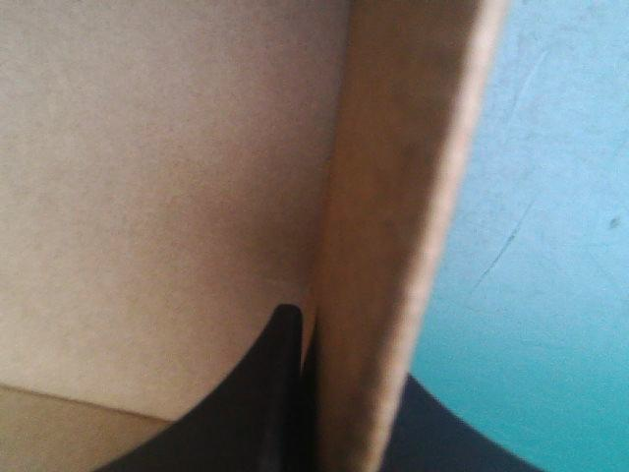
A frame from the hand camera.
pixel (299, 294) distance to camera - 185 millimeters.
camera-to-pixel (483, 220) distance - 181 millimeters.
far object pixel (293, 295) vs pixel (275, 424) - Pixel (293, 295).
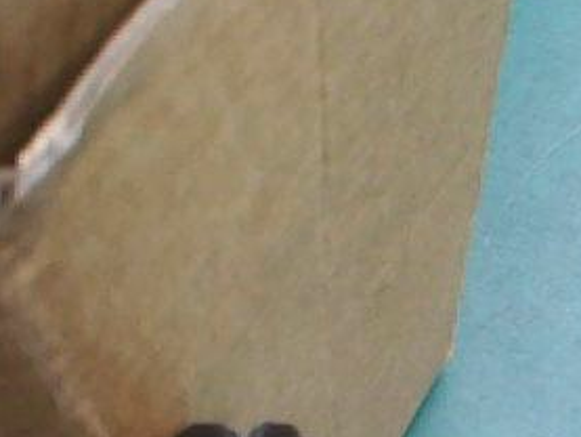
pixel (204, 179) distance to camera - 106 millimeters.
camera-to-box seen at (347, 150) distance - 142 millimeters.
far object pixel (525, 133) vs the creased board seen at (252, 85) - Pixel (525, 133).
